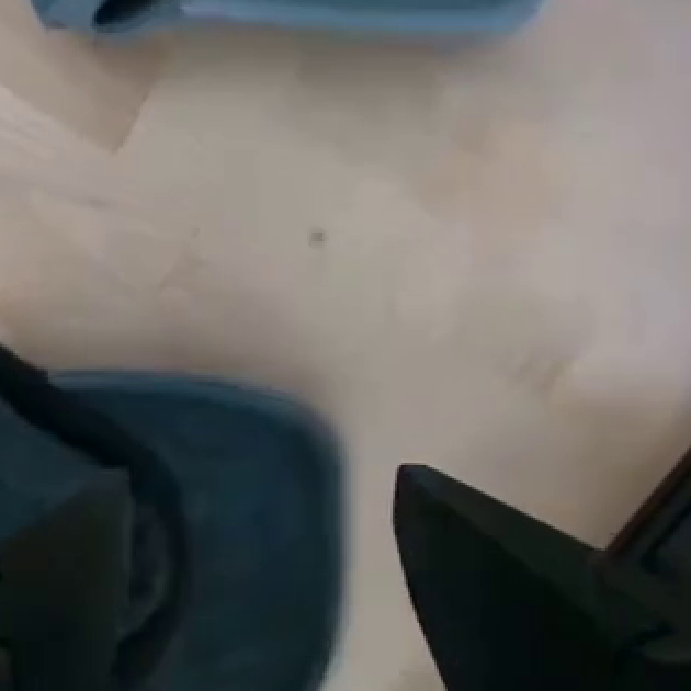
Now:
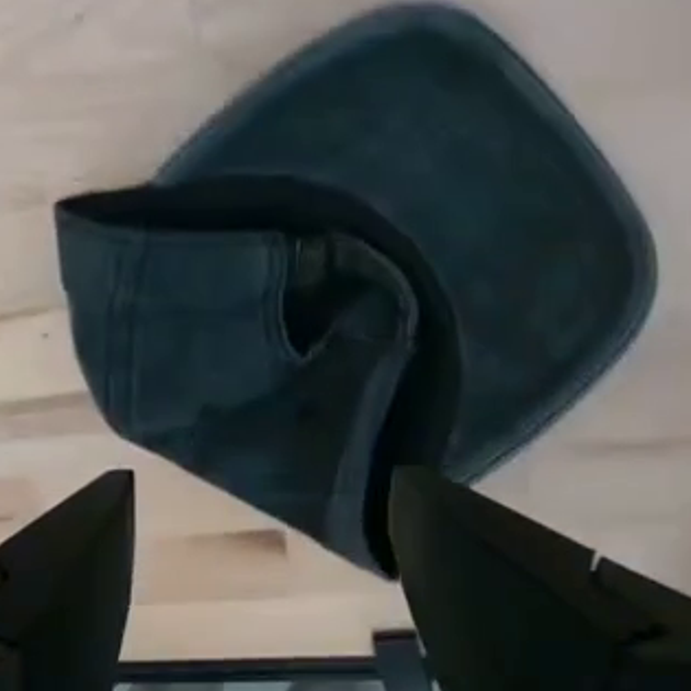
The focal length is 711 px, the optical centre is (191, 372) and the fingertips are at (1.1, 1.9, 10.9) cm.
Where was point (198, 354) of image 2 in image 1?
out of view
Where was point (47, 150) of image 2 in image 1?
out of view
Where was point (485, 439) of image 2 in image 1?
out of view
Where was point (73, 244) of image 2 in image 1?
out of view
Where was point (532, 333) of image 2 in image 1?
[217, 671]
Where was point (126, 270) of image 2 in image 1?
out of view
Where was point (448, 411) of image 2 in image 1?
[124, 690]
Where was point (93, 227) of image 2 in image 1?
out of view
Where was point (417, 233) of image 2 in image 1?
[199, 542]
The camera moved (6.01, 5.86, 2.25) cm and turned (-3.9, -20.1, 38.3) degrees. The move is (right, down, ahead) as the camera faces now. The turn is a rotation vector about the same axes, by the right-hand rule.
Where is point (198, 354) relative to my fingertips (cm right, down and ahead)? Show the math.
Match in image 1: out of view, so can't triangulate
Estimated depth ≈ 29.9 cm
Right of the camera = (x - centre x) * depth / focal length = (198 - 191) * 29.9 / 711 = 0.3 cm
Down from the camera = (y - centre y) * depth / focal length = (354 - 372) * 29.9 / 711 = -0.8 cm
From the fingertips = (right, down, depth) - fingertips = (0.3, -0.8, 29.9) - (1.1, 1.9, 10.9) = (-0.8, -2.7, 19.0) cm
Between the fingers? no
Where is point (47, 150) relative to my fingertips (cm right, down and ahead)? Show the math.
Match in image 1: out of view, so can't triangulate
Estimated depth ≈ 31.7 cm
Right of the camera = (x - centre x) * depth / focal length = (47 - 191) * 31.7 / 711 = -6.4 cm
Down from the camera = (y - centre y) * depth / focal length = (150 - 372) * 31.7 / 711 = -9.9 cm
From the fingertips = (right, down, depth) - fingertips = (-6.4, -9.9, 31.7) - (1.1, 1.9, 10.9) = (-7.5, -11.8, 20.8) cm
Between the fingers? no
